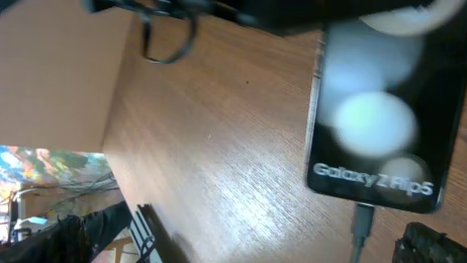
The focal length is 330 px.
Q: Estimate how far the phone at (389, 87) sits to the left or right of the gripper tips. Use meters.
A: right by 0.075
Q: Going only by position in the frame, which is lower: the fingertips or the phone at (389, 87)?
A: the fingertips
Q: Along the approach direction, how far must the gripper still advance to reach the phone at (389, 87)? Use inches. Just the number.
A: 3.6
